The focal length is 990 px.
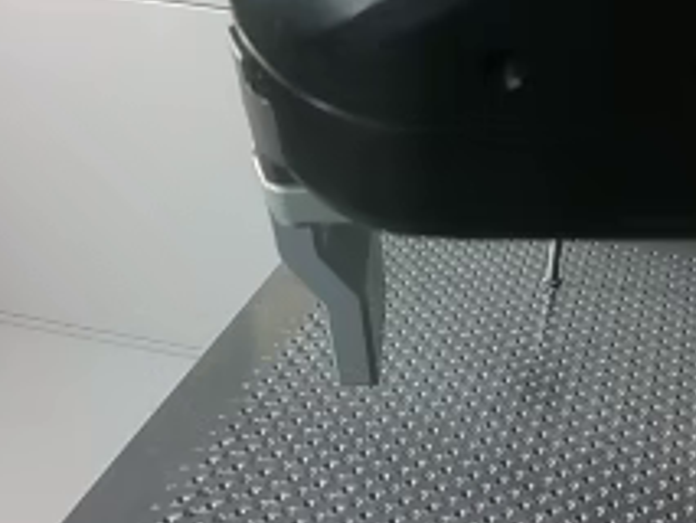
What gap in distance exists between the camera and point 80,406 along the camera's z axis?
1978 mm

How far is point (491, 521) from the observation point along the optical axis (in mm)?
649

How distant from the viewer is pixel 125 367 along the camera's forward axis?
6.855 ft

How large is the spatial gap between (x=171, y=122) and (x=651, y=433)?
1328 millimetres

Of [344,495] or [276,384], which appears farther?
[276,384]

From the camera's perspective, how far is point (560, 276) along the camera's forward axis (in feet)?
3.057

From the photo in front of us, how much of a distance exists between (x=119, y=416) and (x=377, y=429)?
4.289 ft

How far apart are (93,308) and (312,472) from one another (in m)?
1.523

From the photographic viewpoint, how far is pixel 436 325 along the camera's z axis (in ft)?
2.817

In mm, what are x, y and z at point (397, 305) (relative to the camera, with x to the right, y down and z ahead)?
(43, 39, 883)

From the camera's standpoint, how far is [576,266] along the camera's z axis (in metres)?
0.949

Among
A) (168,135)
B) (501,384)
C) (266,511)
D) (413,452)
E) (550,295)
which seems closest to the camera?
(266,511)

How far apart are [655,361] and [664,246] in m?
0.212

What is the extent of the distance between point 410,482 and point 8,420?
4.717 ft

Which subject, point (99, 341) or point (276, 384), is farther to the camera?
point (99, 341)

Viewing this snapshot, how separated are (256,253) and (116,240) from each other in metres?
0.290

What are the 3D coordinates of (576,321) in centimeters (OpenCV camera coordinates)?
(20.2, 5.3, 86.3)

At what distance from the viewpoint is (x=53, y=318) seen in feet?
7.156

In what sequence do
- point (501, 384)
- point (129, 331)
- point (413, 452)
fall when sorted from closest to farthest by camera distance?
1. point (413, 452)
2. point (501, 384)
3. point (129, 331)

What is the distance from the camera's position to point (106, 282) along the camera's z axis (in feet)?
6.869

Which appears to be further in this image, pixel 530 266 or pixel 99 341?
pixel 99 341

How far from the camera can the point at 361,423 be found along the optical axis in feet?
2.429

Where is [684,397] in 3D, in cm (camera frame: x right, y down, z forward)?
(26.9, 10.8, 76.6)
